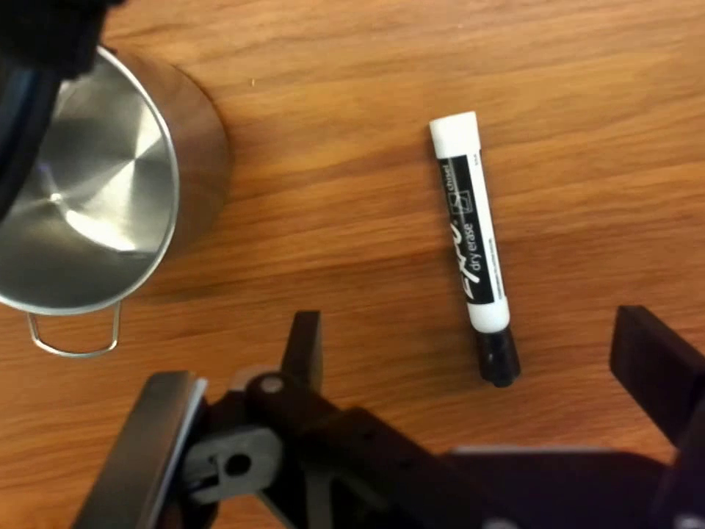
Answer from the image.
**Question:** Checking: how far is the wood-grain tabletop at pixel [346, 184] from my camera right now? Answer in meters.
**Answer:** Approximately 0.238 meters.

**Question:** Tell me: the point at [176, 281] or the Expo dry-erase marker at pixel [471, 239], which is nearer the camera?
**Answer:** The Expo dry-erase marker at pixel [471, 239] is nearer the lens.

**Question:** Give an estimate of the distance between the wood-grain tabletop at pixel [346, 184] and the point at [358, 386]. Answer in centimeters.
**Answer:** Somewhere around 9.8 centimeters.

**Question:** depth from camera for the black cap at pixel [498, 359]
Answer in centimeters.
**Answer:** I'd say 23.5 centimeters.

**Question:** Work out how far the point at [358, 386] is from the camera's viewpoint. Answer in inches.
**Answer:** 10.4 inches.

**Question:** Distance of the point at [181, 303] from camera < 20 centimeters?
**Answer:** no

